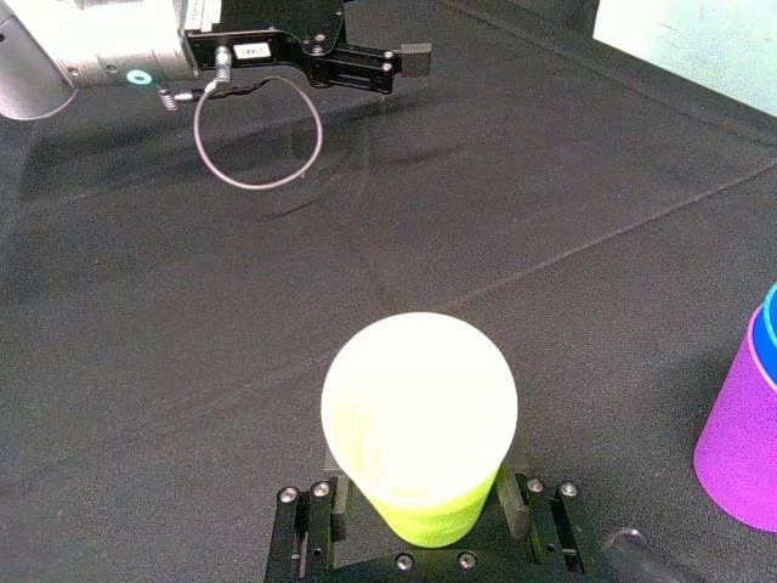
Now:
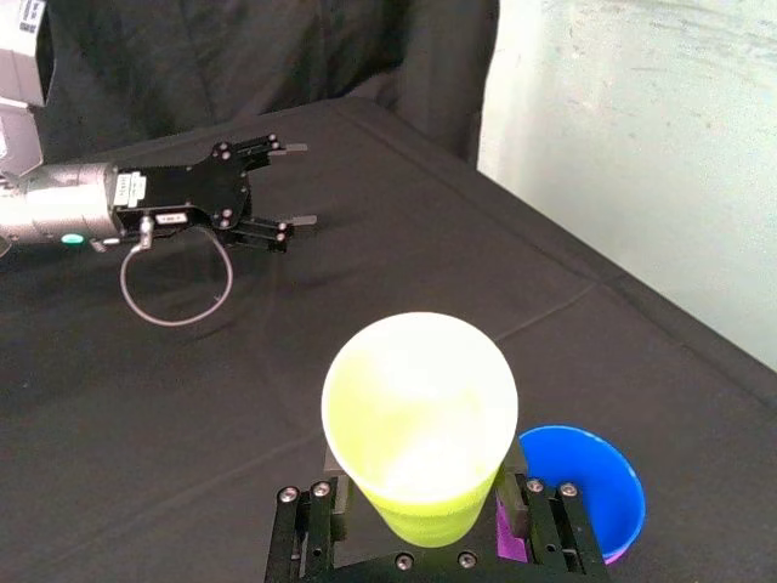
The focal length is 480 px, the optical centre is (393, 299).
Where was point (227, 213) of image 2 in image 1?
[320, 37]
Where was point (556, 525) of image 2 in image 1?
on the gripper
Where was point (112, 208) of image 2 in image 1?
[183, 33]
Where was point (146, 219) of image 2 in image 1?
[222, 49]
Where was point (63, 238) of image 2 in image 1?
[129, 75]
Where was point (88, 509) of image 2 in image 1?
[160, 386]
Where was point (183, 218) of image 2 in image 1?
[266, 50]
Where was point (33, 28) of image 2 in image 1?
out of view
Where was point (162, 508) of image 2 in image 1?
[244, 389]
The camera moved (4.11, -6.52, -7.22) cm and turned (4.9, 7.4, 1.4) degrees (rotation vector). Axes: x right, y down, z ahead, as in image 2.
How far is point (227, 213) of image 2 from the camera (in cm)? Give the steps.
In image 1: (320, 37)
Lens distortion: small
With the camera's turn undone = (320, 37) rotated by (-4.9, -7.4, -1.4) degrees = (254, 84)
Shift in y = 84 − 213 = -129 px
Pixels from centre = 84 − 299 = -215 px
Depth = (focal length × move down − pixels from centre × move ahead) ÷ shift = (480 × (-6.52) − (-215) × (-7.22)) ÷ (-129) = (-3129.6 − 1552.3) ÷ (-129) = -4681.9 ÷ (-129) = 36.3 cm
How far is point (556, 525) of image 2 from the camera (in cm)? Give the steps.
In image 1: it moves with the camera, so can't triangulate
Depth ≈ 14.7 cm
